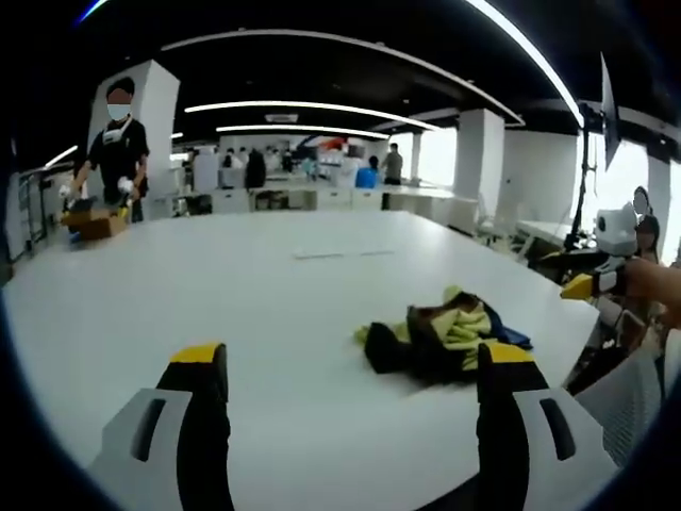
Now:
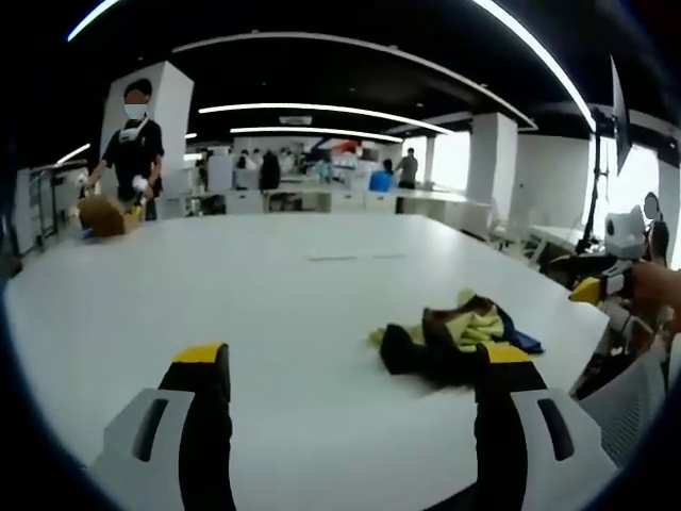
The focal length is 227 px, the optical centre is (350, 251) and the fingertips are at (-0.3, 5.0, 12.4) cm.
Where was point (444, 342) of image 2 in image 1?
[430, 339]
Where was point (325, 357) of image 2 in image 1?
[310, 356]
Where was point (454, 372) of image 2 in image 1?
[441, 369]
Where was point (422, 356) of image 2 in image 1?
[408, 353]
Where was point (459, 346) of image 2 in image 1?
[445, 344]
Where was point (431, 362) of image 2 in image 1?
[416, 359]
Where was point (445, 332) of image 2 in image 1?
[430, 330]
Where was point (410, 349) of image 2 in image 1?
[395, 347]
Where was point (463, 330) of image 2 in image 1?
[449, 327]
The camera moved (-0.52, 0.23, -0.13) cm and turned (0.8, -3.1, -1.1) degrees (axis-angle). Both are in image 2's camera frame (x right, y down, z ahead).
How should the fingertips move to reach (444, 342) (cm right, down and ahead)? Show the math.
In image 1: (430, 339)
Lens distortion: too large to triangulate
Estimated depth ≈ 25.2 cm
Right of the camera ≈ 11.9 cm
Down from the camera ≈ 11.4 cm
From the fingertips = (right, down, depth) - fingertips = (11.9, 11.4, 25.2) - (-0.3, 5.0, 12.4) = (12.2, 6.4, 12.8) cm
Is that point where the fingertips would close? no
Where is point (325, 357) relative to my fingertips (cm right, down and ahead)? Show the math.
In image 1: (310, 356)
Lens distortion: small
With the camera's turn undone = (310, 356) rotated by (-0.8, 3.1, 1.1) degrees = (320, 358)
Disparity in x = 320 - 325 = -5 px, too small to triangulate
Estimated depth ≈ 28.1 cm
Right of the camera ≈ -3.4 cm
Down from the camera ≈ 14.2 cm
From the fingertips = (right, down, depth) - fingertips = (-3.4, 14.2, 28.1) - (-0.3, 5.0, 12.4) = (-3.1, 9.2, 15.7) cm
Is that point where the fingertips would close? no
